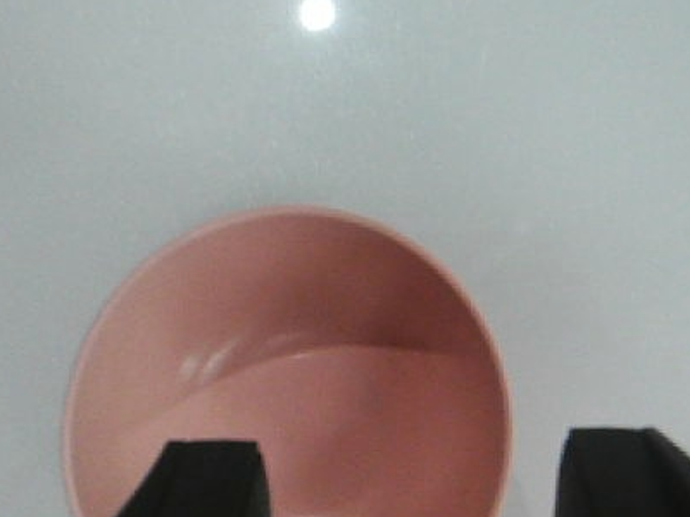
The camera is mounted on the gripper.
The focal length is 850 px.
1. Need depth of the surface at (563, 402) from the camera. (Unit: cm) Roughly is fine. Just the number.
31
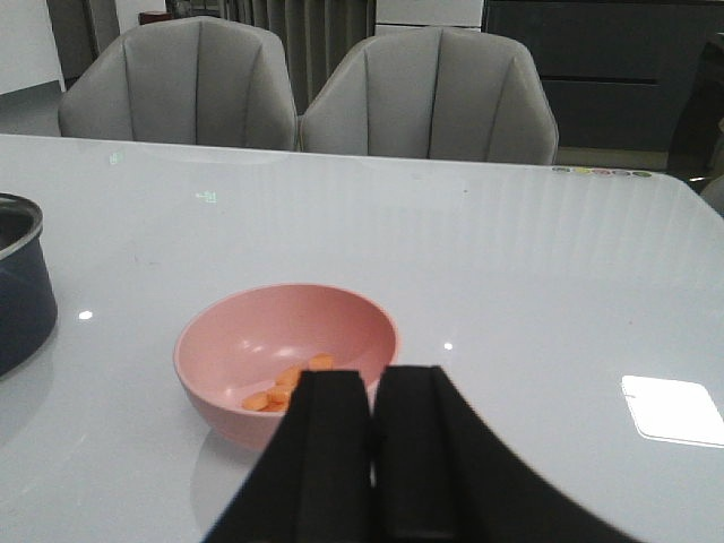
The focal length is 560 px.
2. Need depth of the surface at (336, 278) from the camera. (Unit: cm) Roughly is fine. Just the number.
53
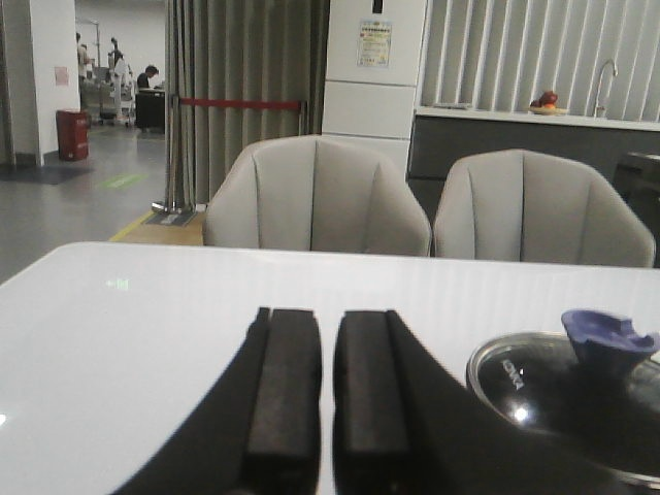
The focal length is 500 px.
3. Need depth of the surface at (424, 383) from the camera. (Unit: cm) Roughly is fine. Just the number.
9
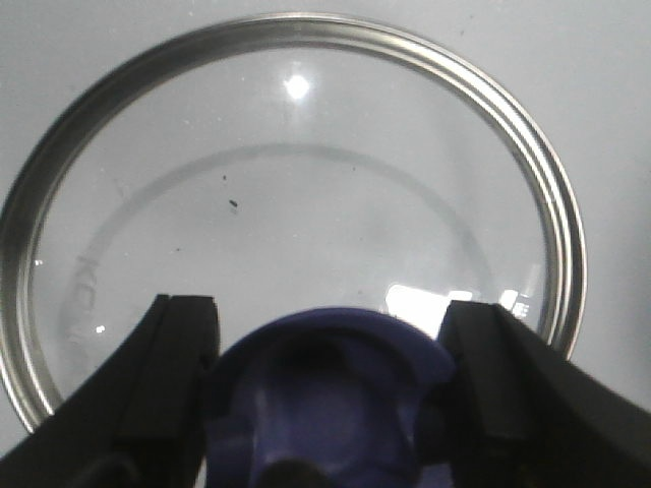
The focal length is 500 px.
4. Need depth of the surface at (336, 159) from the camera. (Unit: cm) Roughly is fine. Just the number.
19
